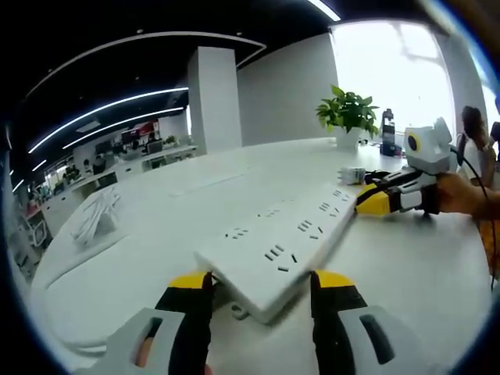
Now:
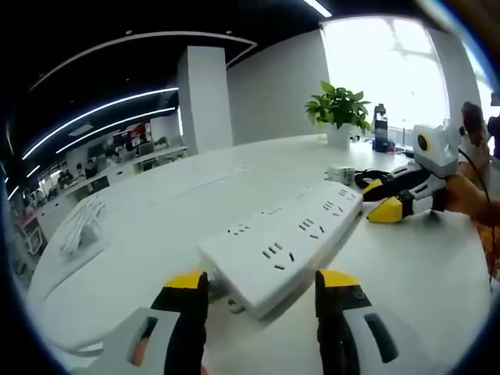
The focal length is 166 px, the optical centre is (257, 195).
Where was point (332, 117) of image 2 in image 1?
[342, 121]
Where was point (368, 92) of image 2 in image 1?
[377, 97]
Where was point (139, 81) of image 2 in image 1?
[148, 80]
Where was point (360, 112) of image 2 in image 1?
[369, 116]
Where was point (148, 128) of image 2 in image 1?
[157, 127]
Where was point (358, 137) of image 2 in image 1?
[367, 141]
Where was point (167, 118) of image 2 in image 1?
[175, 117]
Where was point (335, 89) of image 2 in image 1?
[345, 93]
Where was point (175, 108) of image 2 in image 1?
[183, 108]
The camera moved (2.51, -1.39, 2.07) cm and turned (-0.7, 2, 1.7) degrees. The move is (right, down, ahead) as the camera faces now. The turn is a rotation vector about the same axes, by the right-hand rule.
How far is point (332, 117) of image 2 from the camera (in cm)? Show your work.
Match in image 1: (342, 121)
Lens distortion: too large to triangulate
Depth by eye ≈ 68.4 cm
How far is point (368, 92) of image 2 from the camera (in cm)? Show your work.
Match in image 1: (377, 97)
Lens distortion: too large to triangulate
Depth by eye ≈ 144.2 cm
